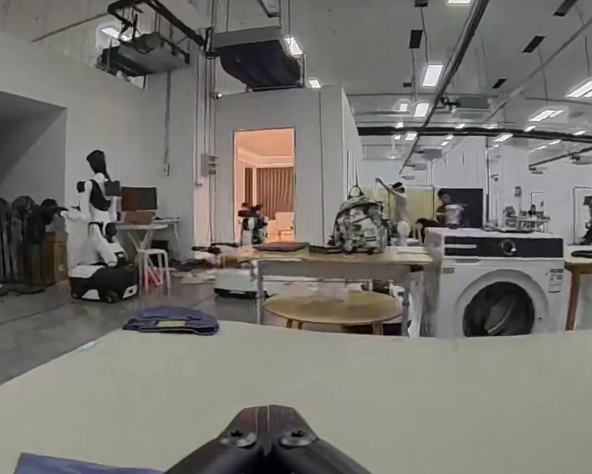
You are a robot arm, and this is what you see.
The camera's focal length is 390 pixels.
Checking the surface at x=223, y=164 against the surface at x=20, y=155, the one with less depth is the surface at x=20, y=155.
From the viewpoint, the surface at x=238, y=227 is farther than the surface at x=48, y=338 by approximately 4.44 metres.
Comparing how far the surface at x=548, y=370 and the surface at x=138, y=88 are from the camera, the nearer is the surface at x=548, y=370.
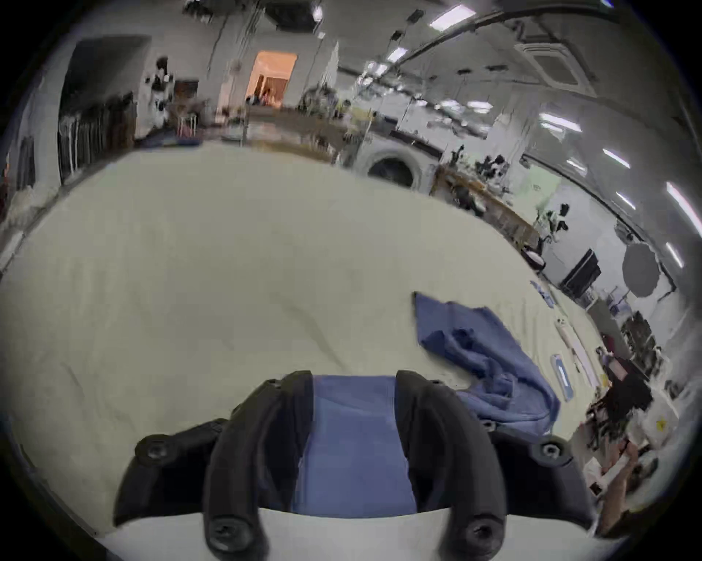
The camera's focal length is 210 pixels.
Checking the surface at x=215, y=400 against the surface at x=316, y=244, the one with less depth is the surface at x=215, y=400.
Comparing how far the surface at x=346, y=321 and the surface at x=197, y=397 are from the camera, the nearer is the surface at x=197, y=397.
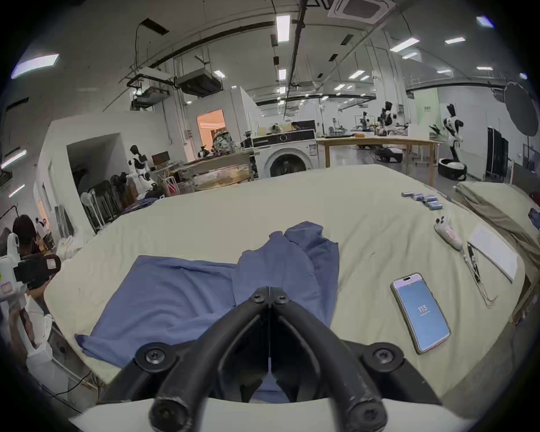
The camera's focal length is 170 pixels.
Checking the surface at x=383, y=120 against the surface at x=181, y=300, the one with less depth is the surface at x=181, y=300.
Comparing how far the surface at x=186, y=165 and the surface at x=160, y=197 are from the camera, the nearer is the surface at x=186, y=165.
